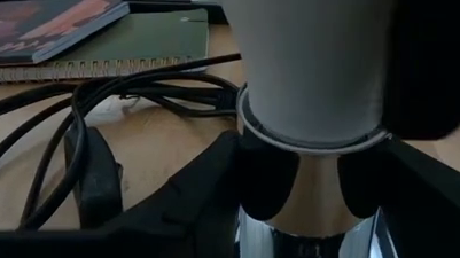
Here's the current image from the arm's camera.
is the gripper right of the green notebook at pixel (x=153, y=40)
Yes or no?
Yes.

I need the approach-axis distance from the fingertips to the green notebook. (Unit: cm)
19.1

